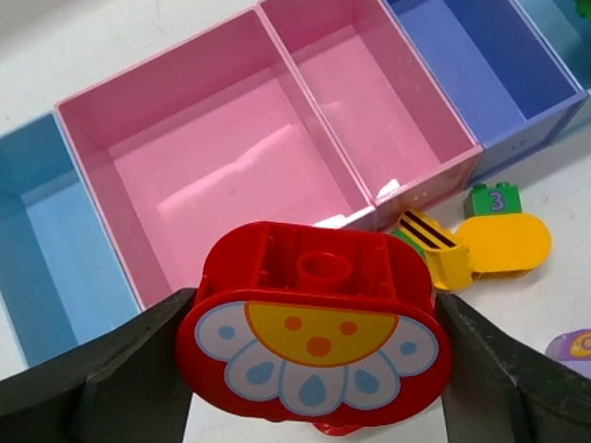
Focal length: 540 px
Query: Which has the larger depth value, pixel (561,349) or pixel (396,141)?
Result: Pixel (396,141).
Query: Is pixel (536,406) more distant from the camera than 50 mm?
Result: Yes.
Query: How far from the camera would you say pixel (201,434) is, in millimetres?
Result: 363 mm.
Query: closer one? pixel (562,350) / pixel (408,22)
Result: Pixel (562,350).
